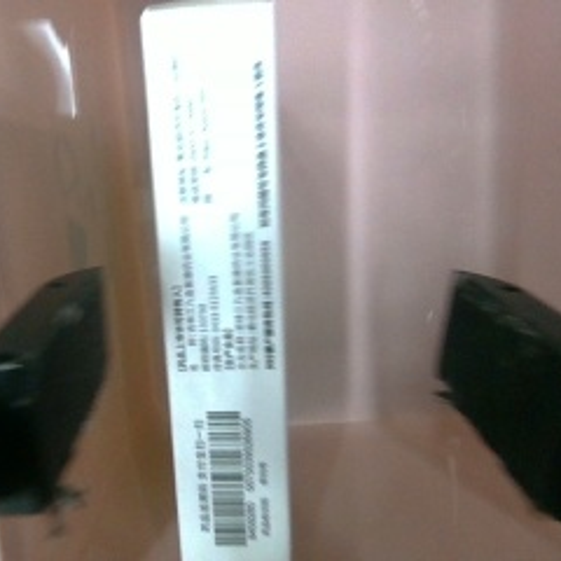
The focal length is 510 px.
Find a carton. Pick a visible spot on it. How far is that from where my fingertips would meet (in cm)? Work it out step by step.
Where the fingertips would meet: at (263, 319), depth ≈ 11.2 cm
Carton: at (227, 267), depth ≈ 11.6 cm
Ahead = object depth - fingertip depth = 11.6 - 11.2 = 0.4 cm
Right of the fingertips ≈ -0.8 cm
Down from the fingertips ≈ -1.1 cm
Distance = sqrt(ahead^2 + right^2 + down^2) = sqrt(0.4^2 + (-0.8)^2 + (-1.1)^2) = 1.4 cm
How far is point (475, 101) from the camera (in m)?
0.188
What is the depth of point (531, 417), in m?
0.076
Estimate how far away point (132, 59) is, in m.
0.192
